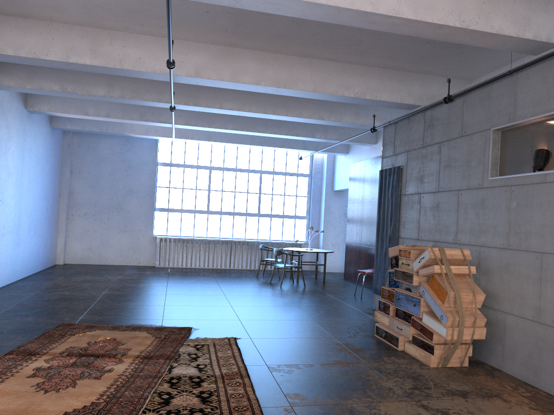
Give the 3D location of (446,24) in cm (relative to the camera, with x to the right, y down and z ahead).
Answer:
(142, -186, 458)

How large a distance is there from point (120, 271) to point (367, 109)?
730cm

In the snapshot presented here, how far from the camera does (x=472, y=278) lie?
526 centimetres

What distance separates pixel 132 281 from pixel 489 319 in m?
7.68

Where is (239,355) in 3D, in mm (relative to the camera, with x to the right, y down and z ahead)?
(-622, 1496, 5194)

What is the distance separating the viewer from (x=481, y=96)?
5857 millimetres

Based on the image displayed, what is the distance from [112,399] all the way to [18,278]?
290 inches

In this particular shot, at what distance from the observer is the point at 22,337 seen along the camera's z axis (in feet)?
18.2

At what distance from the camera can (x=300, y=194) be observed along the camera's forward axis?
14.9m

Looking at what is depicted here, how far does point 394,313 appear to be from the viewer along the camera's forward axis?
6463mm

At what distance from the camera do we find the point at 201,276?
1188 centimetres

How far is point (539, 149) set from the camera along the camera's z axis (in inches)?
194

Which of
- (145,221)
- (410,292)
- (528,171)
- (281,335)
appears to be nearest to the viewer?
(528,171)

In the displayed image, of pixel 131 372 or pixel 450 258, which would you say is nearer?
pixel 131 372

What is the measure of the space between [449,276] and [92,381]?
3674 millimetres

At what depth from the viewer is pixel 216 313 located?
7481 mm

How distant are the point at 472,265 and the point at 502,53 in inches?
118

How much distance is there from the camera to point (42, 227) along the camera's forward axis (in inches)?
448

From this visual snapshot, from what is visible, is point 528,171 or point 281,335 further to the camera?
point 281,335

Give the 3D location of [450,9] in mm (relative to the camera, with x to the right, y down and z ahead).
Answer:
(1469, -2000, 4591)

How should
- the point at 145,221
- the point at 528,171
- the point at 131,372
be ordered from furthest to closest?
the point at 145,221
the point at 528,171
the point at 131,372

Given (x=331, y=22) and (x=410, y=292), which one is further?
(x=410, y=292)

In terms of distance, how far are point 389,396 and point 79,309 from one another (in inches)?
201
